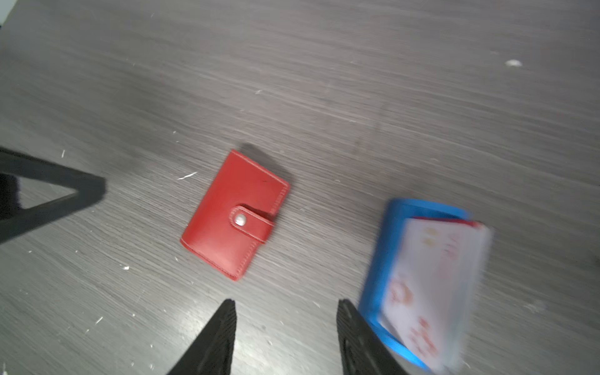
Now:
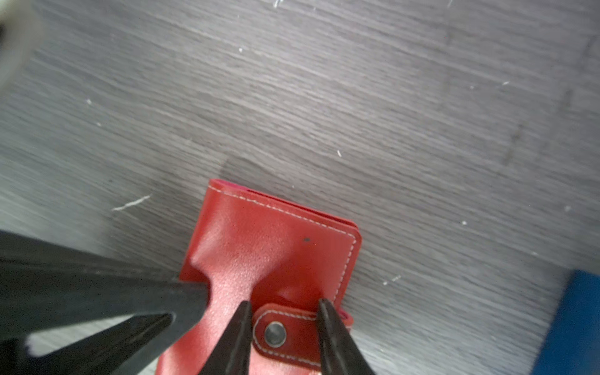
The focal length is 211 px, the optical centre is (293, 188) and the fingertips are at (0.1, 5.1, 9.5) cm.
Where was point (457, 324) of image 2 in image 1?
[336, 229]
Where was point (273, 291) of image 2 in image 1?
[244, 201]
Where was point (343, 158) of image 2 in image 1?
[284, 153]
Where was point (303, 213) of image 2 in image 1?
[265, 169]
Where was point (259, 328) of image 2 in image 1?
[234, 215]
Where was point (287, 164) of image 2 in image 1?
[259, 156]
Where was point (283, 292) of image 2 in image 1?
[248, 202]
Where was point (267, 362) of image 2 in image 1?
[235, 231]
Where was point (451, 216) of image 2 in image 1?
[331, 177]
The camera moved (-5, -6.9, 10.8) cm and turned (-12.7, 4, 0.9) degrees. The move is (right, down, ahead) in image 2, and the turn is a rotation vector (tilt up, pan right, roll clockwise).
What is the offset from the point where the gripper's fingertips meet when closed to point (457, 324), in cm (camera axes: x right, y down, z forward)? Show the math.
In image 1: (336, 229)
Lens distortion: small
With the camera's turn undone = (336, 229) rotated by (12.7, -4, -0.9) degrees = (320, 181)
Parallax in y = 181 - 324 = -143 px
Pixels from centre = 181 - 188 = -7 px
Depth = (focal length * move down - pixels from centre * move ahead) / parallax = (211 * (-6.9) - (-7) * 10.8) / (-143) = (-1455.9 - (-75.6)) / (-143) = -1380.3 / (-143) = 9.7 cm
Right of the camera ≈ 7.6 cm
Down from the camera ≈ 5.8 cm
Offset = (right, down, depth) - fingertips = (7.6, 5.8, 9.7) - (0.1, 5.1, 9.5) = (7.5, 0.7, 0.2) cm
Between the fingers? no
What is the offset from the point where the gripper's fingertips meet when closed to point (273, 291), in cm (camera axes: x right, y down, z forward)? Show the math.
In image 1: (244, 201)
Lens distortion: small
With the camera's turn undone = (244, 201) rotated by (12.7, -4, -0.9) degrees = (227, 155)
Parallax in y = 155 - 291 = -136 px
Pixels from centre = 155 - 188 = -33 px
Depth = (focal length * move down - pixels from centre * move ahead) / parallax = (211 * (-6.9) - (-33) * 10.8) / (-136) = (-1455.9 - (-356.4)) / (-136) = -1099.5 / (-136) = 8.1 cm
Right of the camera ≈ -0.7 cm
Down from the camera ≈ 3.7 cm
Offset = (right, down, depth) - fingertips = (-0.7, 3.7, 8.1) - (0.1, 5.1, 9.5) = (-0.8, -1.4, -1.4) cm
Between the fingers? no
